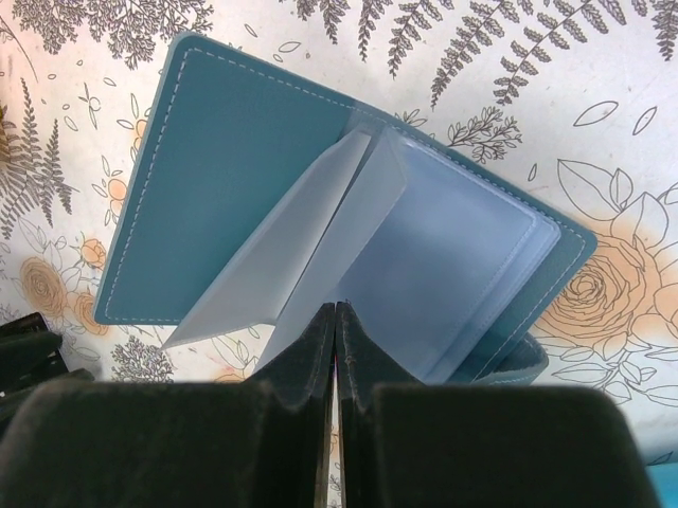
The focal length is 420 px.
From the camera's point of view, is the open card holder at (x=245, y=181) more than 99 mm away? Format: JSON
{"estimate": true}
Is the distance from the camera to point (x=412, y=475) smaller than the distance from the camera to point (x=384, y=62)? Format: JSON
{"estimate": true}
Distance of point (x=412, y=475) relative to the open card holder at (x=245, y=181)? Give it in millimetres. Format: JSON
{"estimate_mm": 112}
I need the depth offset of point (x=141, y=352) relative to point (x=398, y=137), please. Give it in millimetres. Format: JSON
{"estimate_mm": 94}
For this image, is point (x=146, y=469) less than 60 mm away from the camera? Format: JSON
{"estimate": true}
What depth would a depth sensor at the camera report for point (x=208, y=364)? Give it in millimetres. Format: JSON
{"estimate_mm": 219}
Measure the straight-line distance from point (x=146, y=469) to point (x=208, y=364). Give it in millimetres. Format: JSON
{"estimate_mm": 202}
